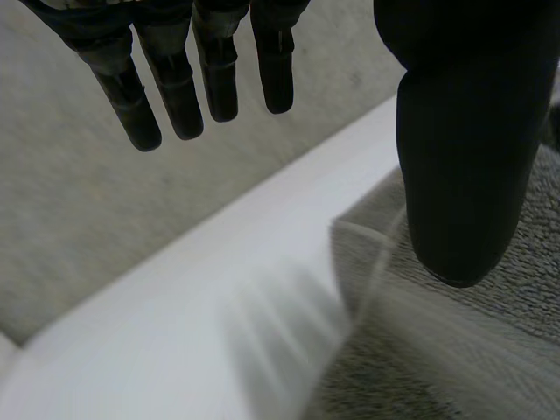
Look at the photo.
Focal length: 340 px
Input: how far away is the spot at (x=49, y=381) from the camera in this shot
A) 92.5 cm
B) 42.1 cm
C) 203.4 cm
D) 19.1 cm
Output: B
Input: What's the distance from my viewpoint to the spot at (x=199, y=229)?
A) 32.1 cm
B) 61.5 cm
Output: B
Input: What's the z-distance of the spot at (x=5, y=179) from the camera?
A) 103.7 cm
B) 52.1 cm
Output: B
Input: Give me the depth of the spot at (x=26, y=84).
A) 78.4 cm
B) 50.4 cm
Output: B
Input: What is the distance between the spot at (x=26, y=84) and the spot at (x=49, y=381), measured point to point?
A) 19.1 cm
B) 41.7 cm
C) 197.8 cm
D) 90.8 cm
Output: B
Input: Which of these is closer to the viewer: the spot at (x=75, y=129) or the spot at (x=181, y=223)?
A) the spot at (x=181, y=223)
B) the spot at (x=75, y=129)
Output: B
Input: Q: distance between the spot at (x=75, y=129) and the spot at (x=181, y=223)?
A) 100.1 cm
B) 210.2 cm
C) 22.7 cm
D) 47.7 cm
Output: C
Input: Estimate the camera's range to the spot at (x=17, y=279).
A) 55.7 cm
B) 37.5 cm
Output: A
